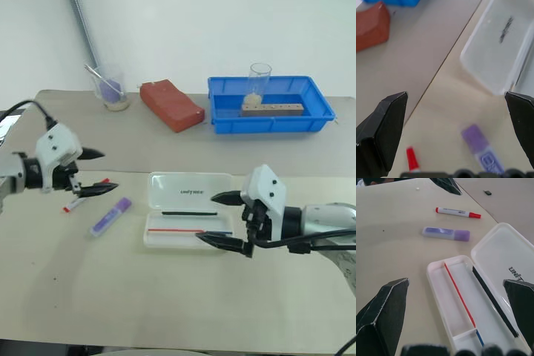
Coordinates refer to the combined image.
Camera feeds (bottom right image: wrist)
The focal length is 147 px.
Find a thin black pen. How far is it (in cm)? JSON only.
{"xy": [497, 306], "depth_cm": 22.3}
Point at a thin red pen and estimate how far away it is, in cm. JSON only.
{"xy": [459, 293], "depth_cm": 24.1}
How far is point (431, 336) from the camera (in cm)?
20.3
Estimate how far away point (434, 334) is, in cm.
20.5
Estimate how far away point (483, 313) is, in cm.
22.2
